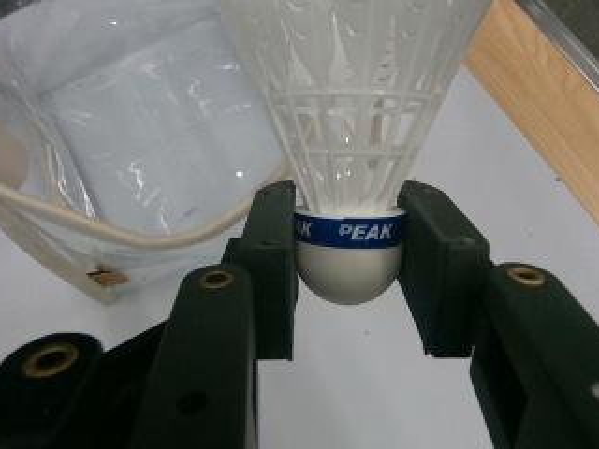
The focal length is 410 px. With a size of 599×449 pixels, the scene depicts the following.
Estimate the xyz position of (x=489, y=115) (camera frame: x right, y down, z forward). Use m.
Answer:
(0.165, -0.095, 0.344)

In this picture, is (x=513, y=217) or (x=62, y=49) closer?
(x=513, y=217)

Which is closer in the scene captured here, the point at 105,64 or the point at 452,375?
the point at 452,375

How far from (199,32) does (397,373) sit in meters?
0.34

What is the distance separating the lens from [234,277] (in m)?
0.07

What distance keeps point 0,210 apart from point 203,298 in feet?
0.56

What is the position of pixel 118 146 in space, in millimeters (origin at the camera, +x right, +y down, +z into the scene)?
(-156, -67, 359)

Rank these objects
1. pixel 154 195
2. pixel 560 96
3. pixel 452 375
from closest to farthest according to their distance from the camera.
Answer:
pixel 452 375
pixel 154 195
pixel 560 96

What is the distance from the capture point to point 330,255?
0.09 m

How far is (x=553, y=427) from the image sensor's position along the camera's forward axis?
0.05 meters

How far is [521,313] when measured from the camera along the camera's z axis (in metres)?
0.06

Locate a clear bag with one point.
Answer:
[62, 120]

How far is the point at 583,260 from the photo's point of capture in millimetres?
310

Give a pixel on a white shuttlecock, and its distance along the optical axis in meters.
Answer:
[350, 253], 0.085 meters

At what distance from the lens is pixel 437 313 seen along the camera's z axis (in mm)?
79

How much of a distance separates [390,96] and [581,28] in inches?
56.89

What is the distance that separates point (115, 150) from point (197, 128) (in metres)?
0.07

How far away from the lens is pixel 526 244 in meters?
0.32

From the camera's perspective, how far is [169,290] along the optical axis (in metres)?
0.32
